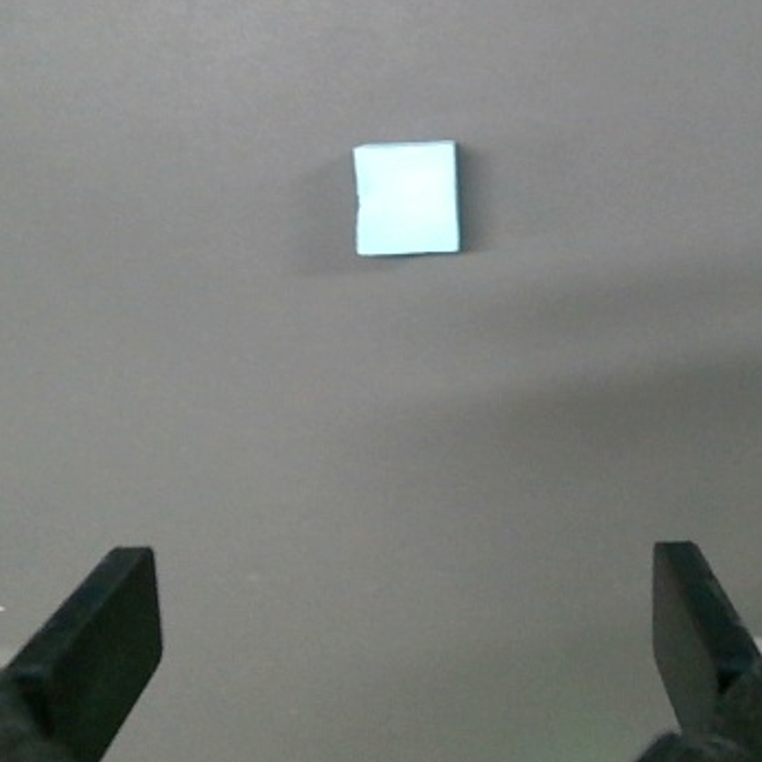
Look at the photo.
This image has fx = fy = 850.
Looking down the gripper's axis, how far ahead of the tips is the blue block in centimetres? 33.3 centimetres
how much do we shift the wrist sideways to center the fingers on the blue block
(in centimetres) Left 2.1 centimetres
